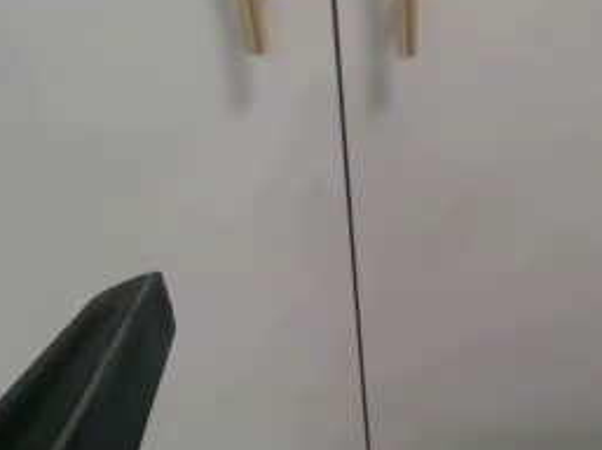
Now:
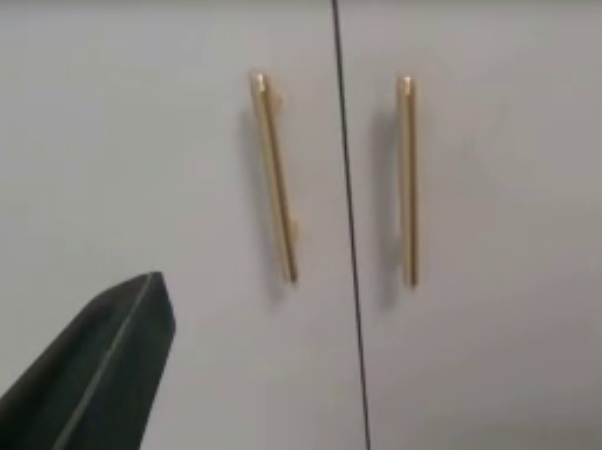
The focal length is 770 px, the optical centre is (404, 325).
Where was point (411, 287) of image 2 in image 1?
[407, 57]
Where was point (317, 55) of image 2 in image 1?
out of view
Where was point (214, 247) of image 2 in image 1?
[160, 13]
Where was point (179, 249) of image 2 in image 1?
[117, 17]
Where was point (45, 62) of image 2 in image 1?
out of view
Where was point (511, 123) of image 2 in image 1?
out of view
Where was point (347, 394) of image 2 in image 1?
[331, 237]
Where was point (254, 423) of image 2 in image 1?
[220, 278]
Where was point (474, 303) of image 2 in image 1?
[484, 98]
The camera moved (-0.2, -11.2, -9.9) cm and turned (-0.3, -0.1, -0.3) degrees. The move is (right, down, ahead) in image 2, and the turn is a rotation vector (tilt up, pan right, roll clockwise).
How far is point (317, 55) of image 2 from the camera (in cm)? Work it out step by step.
In image 1: out of view, so can't triangulate
Depth ≈ 39.6 cm
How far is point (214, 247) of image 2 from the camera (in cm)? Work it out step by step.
In image 1: (160, 13)
Lens distortion: small
Corrected for the turn = (160, 13) rotated by (0.3, 0.1, 0.3) degrees = (163, 7)
Parallax in y = 7 − 247 = -240 px
Pixels from centre = 7 − 325 = -318 px
Depth = (focal length × move down − pixels from centre × move ahead) ÷ parallax = (770 × (-11.2) − (-318) × (-9.9)) ÷ (-240) = (-8624 − 3148.2) ÷ (-240) = -11772.2 ÷ (-240) = 49.1 cm
